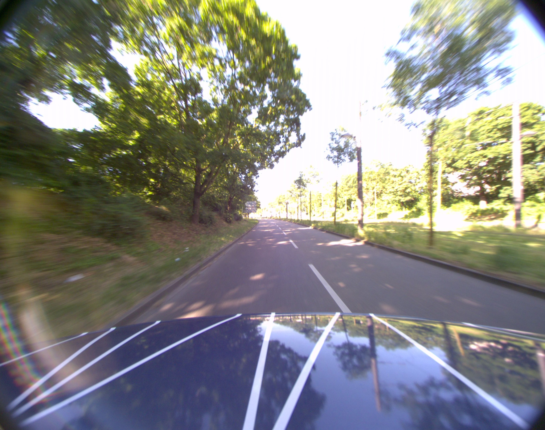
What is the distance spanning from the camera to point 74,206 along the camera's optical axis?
5484 millimetres

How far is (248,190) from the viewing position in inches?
897

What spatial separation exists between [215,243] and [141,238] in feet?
12.5

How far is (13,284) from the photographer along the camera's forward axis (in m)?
3.03

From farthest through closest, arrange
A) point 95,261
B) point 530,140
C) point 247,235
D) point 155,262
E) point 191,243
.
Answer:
point 530,140, point 247,235, point 191,243, point 155,262, point 95,261

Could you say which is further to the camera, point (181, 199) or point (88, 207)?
point (181, 199)

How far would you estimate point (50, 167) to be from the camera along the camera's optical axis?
5277 millimetres

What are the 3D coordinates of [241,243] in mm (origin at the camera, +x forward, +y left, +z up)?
(11927, 1990, -1616)

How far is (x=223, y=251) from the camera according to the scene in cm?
857

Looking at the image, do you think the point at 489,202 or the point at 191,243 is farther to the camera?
the point at 489,202

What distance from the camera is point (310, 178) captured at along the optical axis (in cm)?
2681

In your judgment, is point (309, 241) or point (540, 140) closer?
point (309, 241)

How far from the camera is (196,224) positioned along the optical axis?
38.8 ft

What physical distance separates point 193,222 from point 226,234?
2562 millimetres

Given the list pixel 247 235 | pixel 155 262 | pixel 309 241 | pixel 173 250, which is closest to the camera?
pixel 155 262

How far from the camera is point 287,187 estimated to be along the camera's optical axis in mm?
44421

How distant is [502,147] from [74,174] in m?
33.2

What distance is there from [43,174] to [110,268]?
3.61 metres

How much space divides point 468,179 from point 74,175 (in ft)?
114

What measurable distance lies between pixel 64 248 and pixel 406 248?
33.5 ft

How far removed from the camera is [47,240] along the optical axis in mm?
4187

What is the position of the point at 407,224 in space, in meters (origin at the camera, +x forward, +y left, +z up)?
(19.25, -13.44, -0.73)

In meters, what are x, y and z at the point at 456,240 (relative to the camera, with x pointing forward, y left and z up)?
(9.37, -8.95, -1.13)
